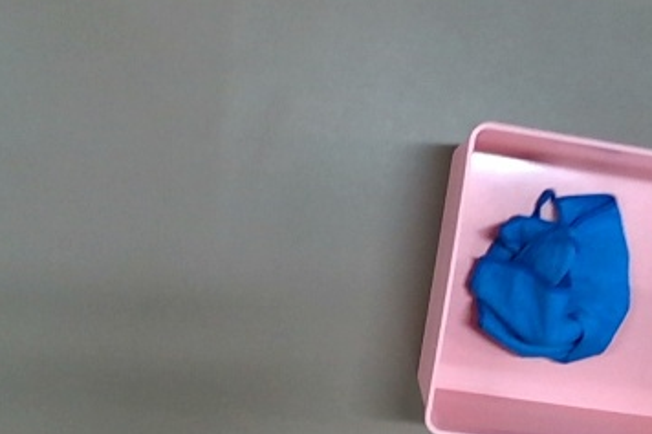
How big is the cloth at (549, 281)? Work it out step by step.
True size ≈ 15.0 cm
Endpoints: (549, 189), (549, 358)
Size in the image = 358 − 189 = 169 px
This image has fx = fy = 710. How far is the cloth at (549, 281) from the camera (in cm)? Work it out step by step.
Depth = focal length × true size ÷ size in the image = 710 × 15.0 ÷ 169 = 63.0 cm
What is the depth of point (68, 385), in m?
0.64
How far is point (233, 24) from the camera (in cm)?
62.1
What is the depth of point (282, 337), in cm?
64.0
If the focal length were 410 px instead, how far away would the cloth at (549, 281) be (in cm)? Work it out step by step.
Depth = focal length × true size ÷ size in the image = 410 × 15.0 ÷ 169 = 36.4 cm
